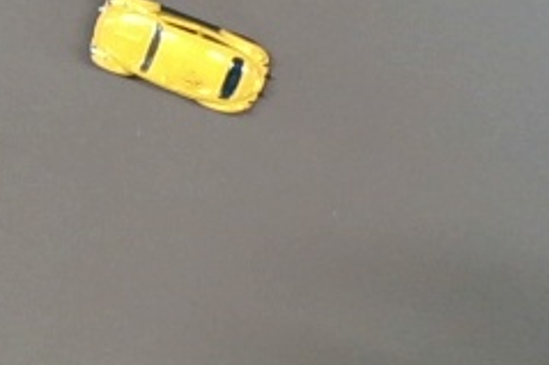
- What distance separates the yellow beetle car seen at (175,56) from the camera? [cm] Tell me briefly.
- The yellow beetle car seen at (175,56) sits 51.8 cm from the camera.
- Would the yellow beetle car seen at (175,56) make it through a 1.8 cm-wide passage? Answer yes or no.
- no
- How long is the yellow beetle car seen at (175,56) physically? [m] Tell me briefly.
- The actual length of the yellow beetle car seen at (175,56) is close to 0.108 m.
